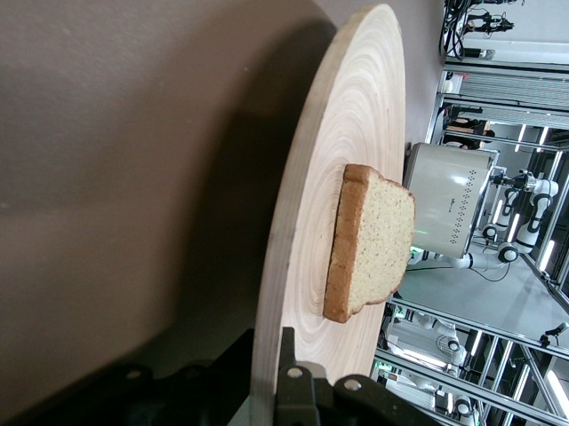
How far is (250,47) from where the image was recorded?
0.442 ft

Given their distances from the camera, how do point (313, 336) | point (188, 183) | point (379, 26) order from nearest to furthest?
1. point (188, 183)
2. point (379, 26)
3. point (313, 336)

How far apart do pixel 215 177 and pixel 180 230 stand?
0.99 inches

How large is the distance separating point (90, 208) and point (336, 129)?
0.14m

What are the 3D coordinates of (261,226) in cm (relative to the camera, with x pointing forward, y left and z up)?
(18.2, 1.3, -0.5)

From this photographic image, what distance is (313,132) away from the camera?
0.12 m

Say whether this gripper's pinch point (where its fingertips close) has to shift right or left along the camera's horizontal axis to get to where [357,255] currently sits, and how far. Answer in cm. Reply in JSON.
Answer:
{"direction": "right", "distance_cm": 5.6}

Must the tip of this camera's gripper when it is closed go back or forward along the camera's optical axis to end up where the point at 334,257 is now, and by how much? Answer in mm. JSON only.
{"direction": "forward", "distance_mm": 54}

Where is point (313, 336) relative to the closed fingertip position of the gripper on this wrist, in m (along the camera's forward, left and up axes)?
(0.053, -0.027, -0.014)

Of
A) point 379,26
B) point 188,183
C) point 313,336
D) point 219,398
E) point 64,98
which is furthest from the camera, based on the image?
point 313,336

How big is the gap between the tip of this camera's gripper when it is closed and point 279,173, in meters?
0.09

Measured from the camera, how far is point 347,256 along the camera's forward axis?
0.711ft

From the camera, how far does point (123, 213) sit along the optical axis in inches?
3.84

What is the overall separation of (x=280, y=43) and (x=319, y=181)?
0.07m

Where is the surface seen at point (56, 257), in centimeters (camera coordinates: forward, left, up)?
(8.2, 5.6, -1.0)

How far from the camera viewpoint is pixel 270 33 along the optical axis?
5.73 inches

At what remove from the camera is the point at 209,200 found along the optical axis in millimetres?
134

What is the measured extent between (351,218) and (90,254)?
0.506 feet

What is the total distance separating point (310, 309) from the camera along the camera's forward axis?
20.4cm

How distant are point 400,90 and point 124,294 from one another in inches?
9.80

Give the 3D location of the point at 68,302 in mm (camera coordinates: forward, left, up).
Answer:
(88, 56, -22)

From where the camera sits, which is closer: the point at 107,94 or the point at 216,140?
the point at 107,94

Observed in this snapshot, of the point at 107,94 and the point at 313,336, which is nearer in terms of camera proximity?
the point at 107,94

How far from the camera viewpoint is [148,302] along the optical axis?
116 millimetres

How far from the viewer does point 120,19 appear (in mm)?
83

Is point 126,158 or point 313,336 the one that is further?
point 313,336
